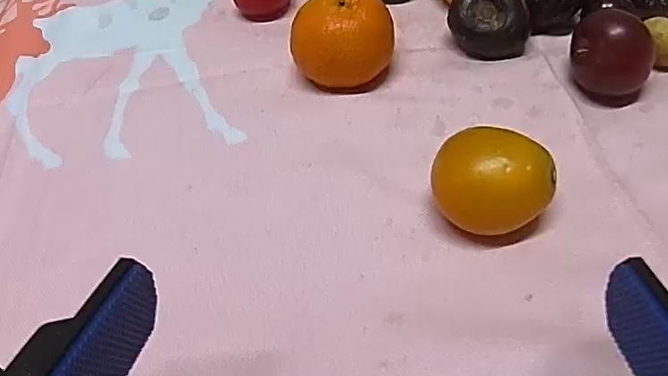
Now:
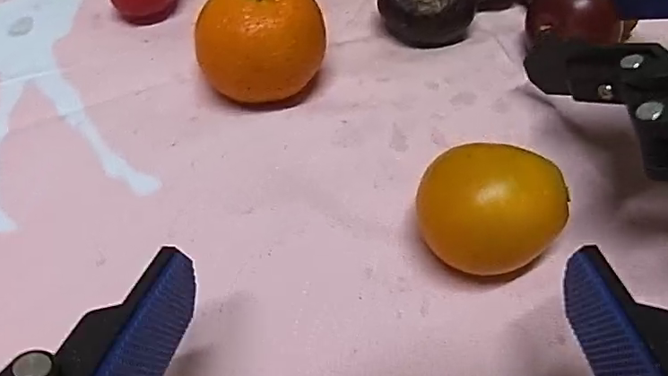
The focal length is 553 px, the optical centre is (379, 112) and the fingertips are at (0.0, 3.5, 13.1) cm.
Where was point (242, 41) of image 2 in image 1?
[322, 37]
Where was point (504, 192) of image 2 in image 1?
[497, 165]
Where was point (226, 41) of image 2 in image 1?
[310, 36]
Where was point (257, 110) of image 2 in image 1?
[333, 93]
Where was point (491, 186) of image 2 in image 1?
[488, 159]
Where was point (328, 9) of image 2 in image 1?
[406, 21]
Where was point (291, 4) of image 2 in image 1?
[366, 11]
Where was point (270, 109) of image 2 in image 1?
[342, 94]
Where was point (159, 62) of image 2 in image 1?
[265, 51]
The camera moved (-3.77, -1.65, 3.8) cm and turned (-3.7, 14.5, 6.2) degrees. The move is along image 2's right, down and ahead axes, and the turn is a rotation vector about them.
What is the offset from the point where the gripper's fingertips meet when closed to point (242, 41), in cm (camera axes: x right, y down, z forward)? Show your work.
In image 1: (322, 37)
Lens distortion: small
Without the rotation = (322, 37) rotated by (3.7, -14.5, -6.2) degrees = (162, 9)
Disparity in x = 162 - 242 = -80 px
Pixels from centre = 162 - 379 = -217 px
Depth = (focal length * move right - pixels from centre * move ahead) / disparity = (553 * (-3.77) - (-217) * 3.8) / (-80) = (-2084.81 - (-824.6)) / (-80) = -1260.21 / (-80) = 15.8 cm
Right of the camera = (x - centre x) * depth / focal length = (242 - 379) * 15.8 / 553 = -3.9 cm
Down from the camera = (y - centre y) * depth / focal length = (41 - 112) * 15.8 / 553 = -2.0 cm
From the fingertips = (right, down, depth) - fingertips = (-3.9, -2.0, 15.8) - (0.0, 3.5, 13.1) = (-3.9, -5.5, 2.7) cm
Would the fingertips close on that exact spot? no
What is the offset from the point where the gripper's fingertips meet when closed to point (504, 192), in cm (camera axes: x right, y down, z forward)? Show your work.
In image 1: (497, 165)
Lens distortion: small
Without the rotation = (497, 165) rotated by (3.7, -14.5, -6.2) degrees = (358, 123)
Disparity in x = 358 - 504 = -146 px
Pixels from centre = 358 - 379 = -21 px
Depth = (focal length * move right - pixels from centre * move ahead) / disparity = (553 * (-3.77) - (-21) * 3.8) / (-146) = (-2084.81 - (-79.8)) / (-146) = -2005.01 / (-146) = 13.7 cm
Right of the camera ≈ 3.2 cm
Down from the camera ≈ 2.1 cm
From the fingertips = (right, down, depth) - fingertips = (3.2, 2.1, 13.7) - (0.0, 3.5, 13.1) = (3.2, -1.4, 0.6) cm
Would the fingertips close on that exact spot? maybe
